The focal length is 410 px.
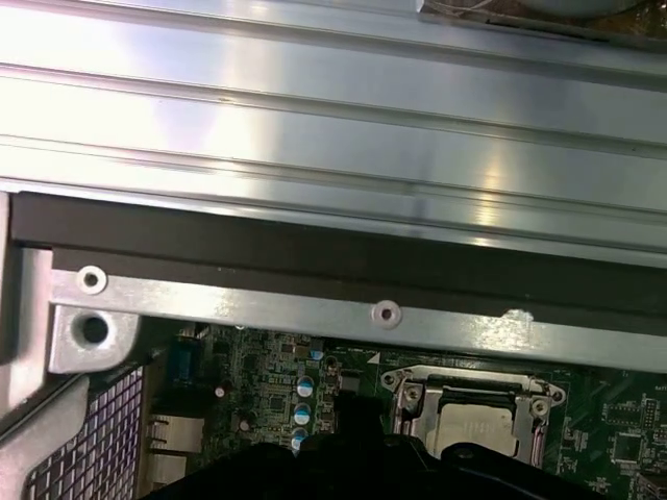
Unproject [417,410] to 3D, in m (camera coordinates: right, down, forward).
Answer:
(0.045, 0.084, 0.222)

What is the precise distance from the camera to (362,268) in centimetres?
7.1

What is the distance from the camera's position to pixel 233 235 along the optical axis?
0.228ft

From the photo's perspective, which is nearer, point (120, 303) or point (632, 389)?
point (120, 303)

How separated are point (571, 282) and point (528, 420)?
0.605 feet

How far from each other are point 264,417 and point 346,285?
18.0cm

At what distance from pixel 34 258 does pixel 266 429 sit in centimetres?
18.3

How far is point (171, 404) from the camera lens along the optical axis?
0.663 ft

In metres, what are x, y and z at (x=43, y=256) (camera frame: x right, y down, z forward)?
(-0.049, 0.000, 0.069)

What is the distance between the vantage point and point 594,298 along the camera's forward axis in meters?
0.07

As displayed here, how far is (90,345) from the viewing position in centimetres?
7.2

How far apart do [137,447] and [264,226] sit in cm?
16.7

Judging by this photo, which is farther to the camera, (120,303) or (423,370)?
(423,370)

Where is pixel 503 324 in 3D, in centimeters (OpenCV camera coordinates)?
(3.0, 1.2, 7.2)

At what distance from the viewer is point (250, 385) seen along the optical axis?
224 millimetres

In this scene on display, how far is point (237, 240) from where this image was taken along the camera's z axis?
6.9 centimetres

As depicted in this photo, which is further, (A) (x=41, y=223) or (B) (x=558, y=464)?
(B) (x=558, y=464)

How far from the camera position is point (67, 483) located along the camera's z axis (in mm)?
131

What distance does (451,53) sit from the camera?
223mm

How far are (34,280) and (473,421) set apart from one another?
214mm

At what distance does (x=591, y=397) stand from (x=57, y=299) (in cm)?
26.2
